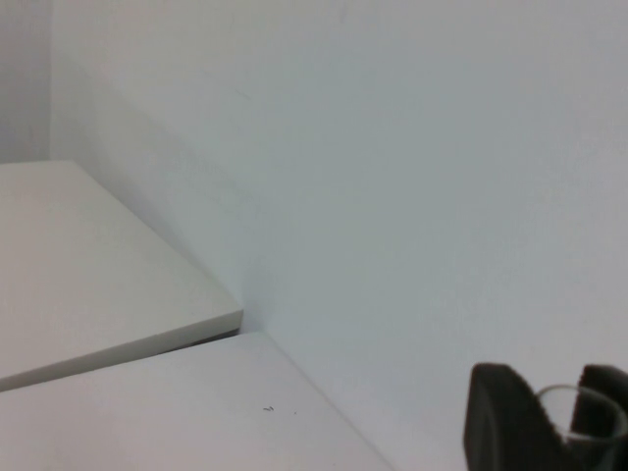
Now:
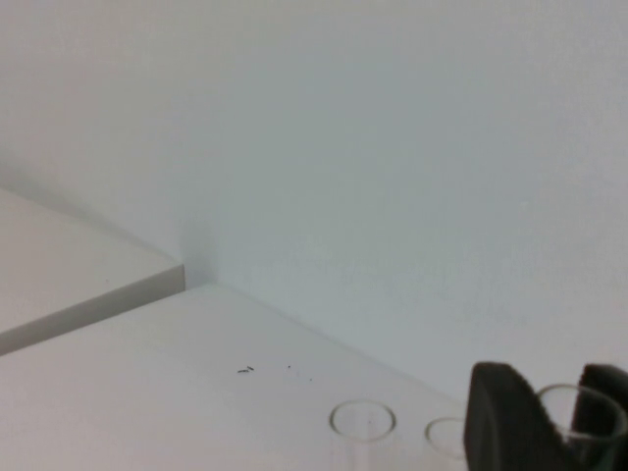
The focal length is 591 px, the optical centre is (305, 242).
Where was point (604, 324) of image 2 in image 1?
hidden
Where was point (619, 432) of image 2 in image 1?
on the gripper
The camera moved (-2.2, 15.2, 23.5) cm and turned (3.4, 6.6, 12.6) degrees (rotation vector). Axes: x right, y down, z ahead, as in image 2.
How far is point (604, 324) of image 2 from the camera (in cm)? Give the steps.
Same point in image 1: hidden, so can't triangulate
Depth ≈ 33.5 cm
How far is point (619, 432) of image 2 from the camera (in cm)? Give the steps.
Same point in image 1: it moves with the camera, so can't triangulate
Depth ≈ 10.0 cm
